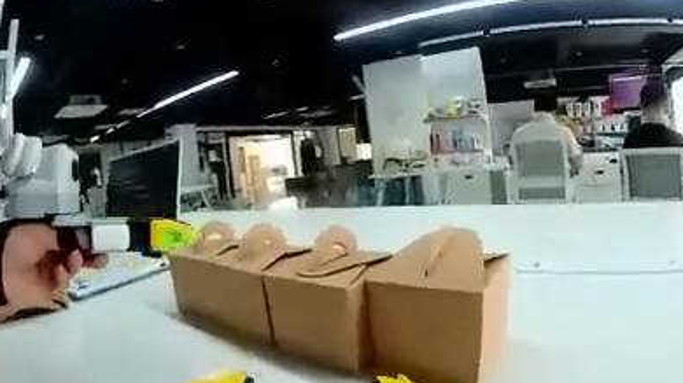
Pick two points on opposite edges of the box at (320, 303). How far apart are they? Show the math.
Physical span ≈ 12.3 cm
Endpoints: (313, 361), (331, 228)
Span in the image = √((331 − 313)² + (361 − 228)²) = 134 px
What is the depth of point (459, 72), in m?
3.730
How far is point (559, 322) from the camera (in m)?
0.292
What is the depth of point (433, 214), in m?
0.967
